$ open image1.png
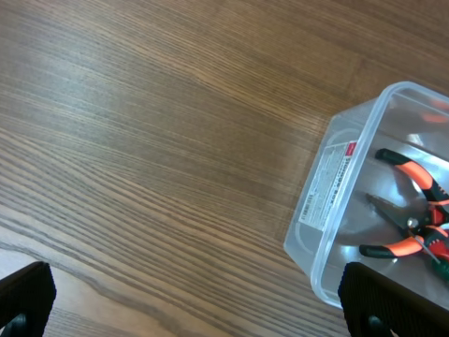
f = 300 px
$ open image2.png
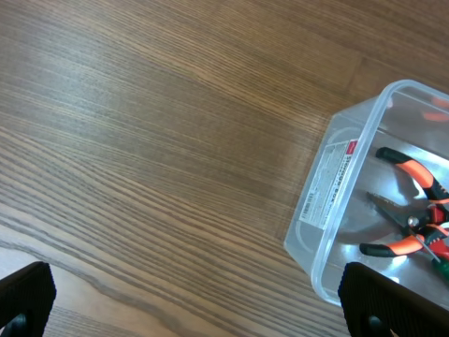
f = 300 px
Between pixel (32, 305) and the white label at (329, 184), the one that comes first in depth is pixel (32, 305).
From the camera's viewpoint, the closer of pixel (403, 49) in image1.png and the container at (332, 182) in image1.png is the container at (332, 182) in image1.png.
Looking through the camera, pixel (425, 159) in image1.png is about 36.0 centimetres away.
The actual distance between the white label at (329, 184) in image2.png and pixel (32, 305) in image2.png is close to 23.9 centimetres.
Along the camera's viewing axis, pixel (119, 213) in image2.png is 30.5 centimetres out.
